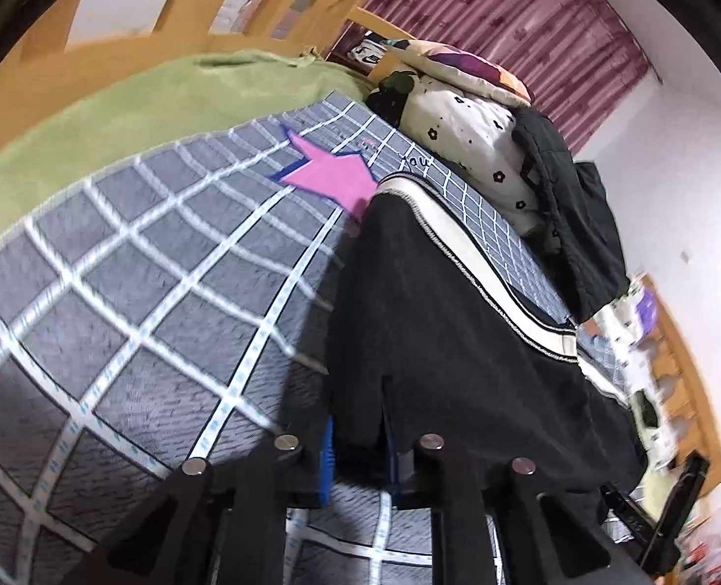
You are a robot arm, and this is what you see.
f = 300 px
Find out if the pink star at x=332, y=173 is farther than 160 millimetres from the camera
yes
Find out if the spot at pixel x=347, y=465 is farther than 180 millimetres from the camera
no
Find out if the green blanket at x=141, y=109 is farther than 330 millimetres from the camera
no
Find out if the spot at pixel x=237, y=75 is farther than 600 millimetres from the camera
no
Find out if the spot at pixel x=363, y=66 is farther than 900 millimetres from the camera
yes
Find out if the spot at pixel x=184, y=154 is farther than 80 millimetres from the camera
yes
I'm trying to figure out if the spot at pixel x=299, y=197 or the spot at pixel x=322, y=346 is closer to the camera. Which?
the spot at pixel x=322, y=346
What distance is the spot at pixel x=230, y=87 from the camera at in mm?
288 millimetres
